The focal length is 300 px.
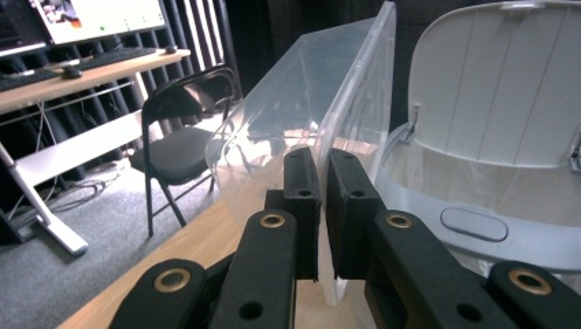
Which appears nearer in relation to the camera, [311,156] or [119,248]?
[311,156]

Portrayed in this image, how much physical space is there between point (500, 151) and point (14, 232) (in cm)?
183.4

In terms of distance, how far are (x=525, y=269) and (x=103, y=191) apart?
2.18m

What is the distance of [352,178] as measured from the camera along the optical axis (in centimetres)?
8.7

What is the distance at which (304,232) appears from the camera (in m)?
0.08

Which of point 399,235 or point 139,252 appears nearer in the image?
point 399,235

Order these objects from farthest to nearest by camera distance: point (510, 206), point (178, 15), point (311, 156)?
point (178, 15) → point (510, 206) → point (311, 156)

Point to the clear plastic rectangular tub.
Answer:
[322,108]

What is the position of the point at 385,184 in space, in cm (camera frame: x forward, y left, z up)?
(25.4, -8.1, -1.6)

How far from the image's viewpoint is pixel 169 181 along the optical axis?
1123 mm

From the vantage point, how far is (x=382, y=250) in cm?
6.8

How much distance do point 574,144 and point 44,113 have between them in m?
2.12

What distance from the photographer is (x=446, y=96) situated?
315mm

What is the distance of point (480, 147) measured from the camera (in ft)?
1.04

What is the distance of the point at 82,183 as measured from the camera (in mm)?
1938

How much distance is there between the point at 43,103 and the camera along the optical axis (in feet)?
5.19

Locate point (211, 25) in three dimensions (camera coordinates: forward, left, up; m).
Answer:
(2.418, 0.642, 1.141)

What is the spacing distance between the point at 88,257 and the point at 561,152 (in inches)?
67.57
